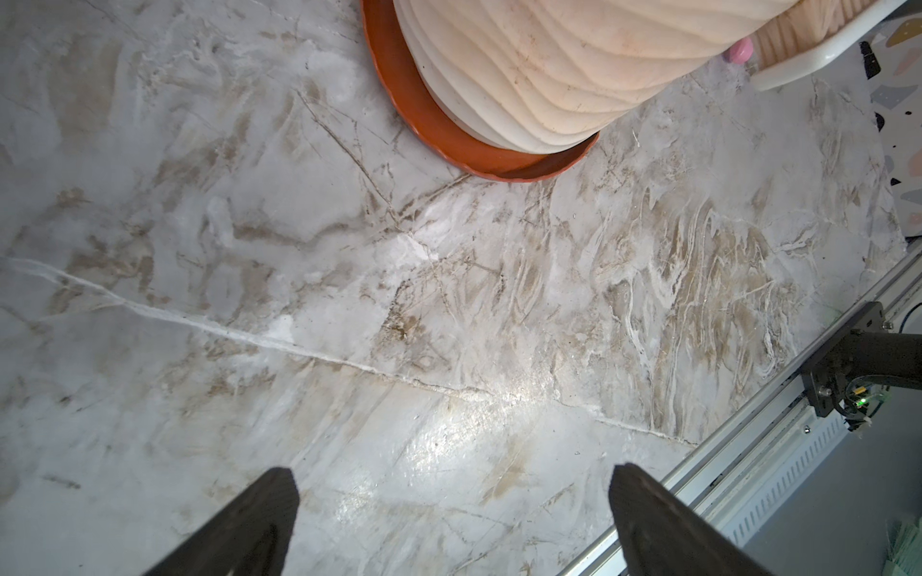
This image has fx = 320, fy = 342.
(1) For alignment with the terracotta saucer at pixel [433, 130], what lateral step should the arm take, in m?
Solution: Left: 0.016m
(2) How far is the cream ribbed ceramic pot at pixel [549, 65] from the end effector fingertips, in m?
Solution: 0.177m
(3) Up or down, and how much, to bring the fingers in line with the terracotta saucer at pixel [433, 130] in the wrist camera picture, in m?
Solution: Up: 0.085m
(4) Determine the axial distance between the fingertips and the terracotta saucer at pixel [433, 130]. Give it in m.
Solution: 0.203m
